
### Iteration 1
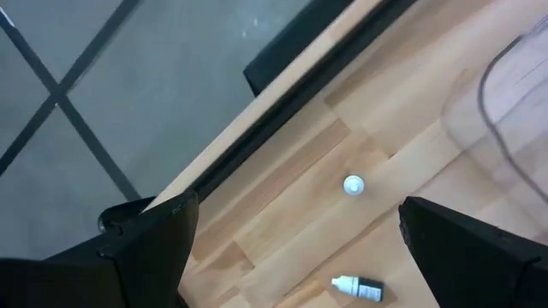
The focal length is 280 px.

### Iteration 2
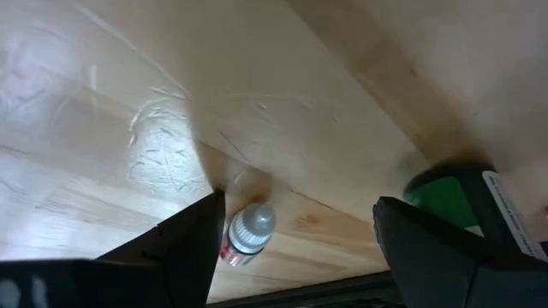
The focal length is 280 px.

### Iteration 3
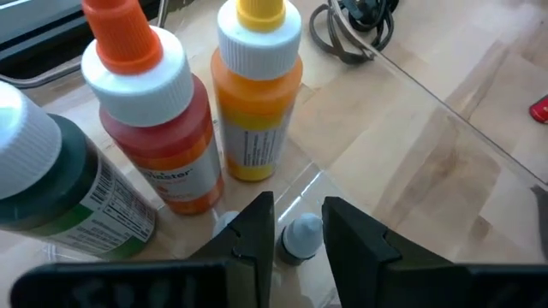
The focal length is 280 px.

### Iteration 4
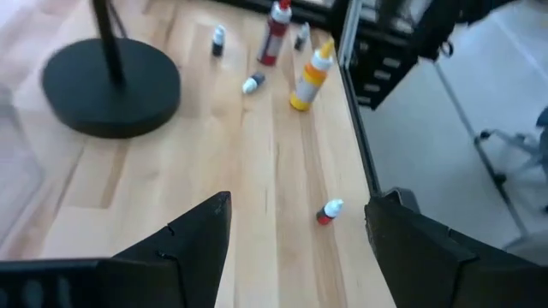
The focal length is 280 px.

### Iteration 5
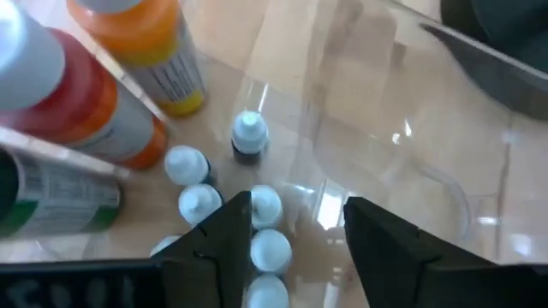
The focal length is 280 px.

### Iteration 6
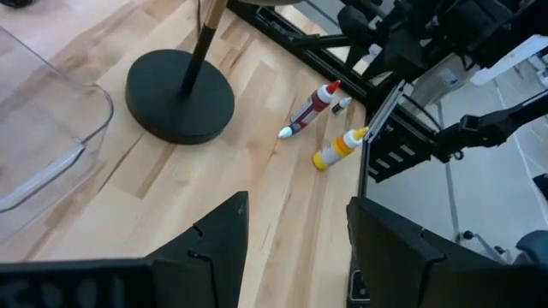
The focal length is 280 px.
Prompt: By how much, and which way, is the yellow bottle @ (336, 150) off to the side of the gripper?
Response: right: 8.8 cm

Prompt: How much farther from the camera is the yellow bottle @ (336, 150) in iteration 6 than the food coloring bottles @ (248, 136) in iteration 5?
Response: 33.3 cm

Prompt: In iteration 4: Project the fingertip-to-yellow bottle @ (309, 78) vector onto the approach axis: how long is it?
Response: about 31.2 cm

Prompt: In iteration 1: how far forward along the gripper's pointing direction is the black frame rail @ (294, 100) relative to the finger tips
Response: about 17.6 cm

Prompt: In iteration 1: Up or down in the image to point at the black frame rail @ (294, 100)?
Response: up

